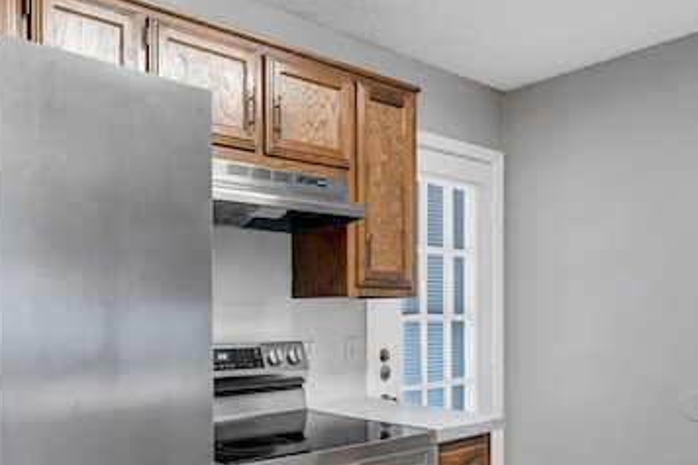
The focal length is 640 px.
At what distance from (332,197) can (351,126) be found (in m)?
0.35

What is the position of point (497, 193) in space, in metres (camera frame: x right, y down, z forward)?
(0.80, -0.20, 3.84)

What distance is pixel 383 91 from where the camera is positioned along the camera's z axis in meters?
2.65

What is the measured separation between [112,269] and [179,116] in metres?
0.38

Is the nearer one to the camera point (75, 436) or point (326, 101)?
point (75, 436)

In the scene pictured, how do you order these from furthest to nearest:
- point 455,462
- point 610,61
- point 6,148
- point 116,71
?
point 610,61 → point 455,462 → point 116,71 → point 6,148

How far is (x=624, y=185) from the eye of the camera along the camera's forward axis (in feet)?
11.3

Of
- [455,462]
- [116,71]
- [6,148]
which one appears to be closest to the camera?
[6,148]

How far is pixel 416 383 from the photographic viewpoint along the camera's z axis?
3314mm

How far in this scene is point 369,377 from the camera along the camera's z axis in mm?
2950

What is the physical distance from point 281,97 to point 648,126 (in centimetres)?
197

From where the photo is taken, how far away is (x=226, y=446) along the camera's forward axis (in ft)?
6.00

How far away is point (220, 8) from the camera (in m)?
2.55

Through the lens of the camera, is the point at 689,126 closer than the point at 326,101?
No

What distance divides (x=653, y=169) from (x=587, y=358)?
953mm

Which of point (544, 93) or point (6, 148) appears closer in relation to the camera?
point (6, 148)

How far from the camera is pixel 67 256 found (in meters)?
1.16

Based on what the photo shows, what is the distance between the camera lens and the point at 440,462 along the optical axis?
2.20 meters

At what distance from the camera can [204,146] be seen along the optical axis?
145 cm

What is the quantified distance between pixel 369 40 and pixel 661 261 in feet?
5.58

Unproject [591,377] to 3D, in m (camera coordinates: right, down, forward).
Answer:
(1.20, 0.75, 3.44)

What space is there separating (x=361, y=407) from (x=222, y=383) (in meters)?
0.66

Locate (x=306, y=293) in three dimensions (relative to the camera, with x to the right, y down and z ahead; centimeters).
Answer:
(-18, 25, 259)
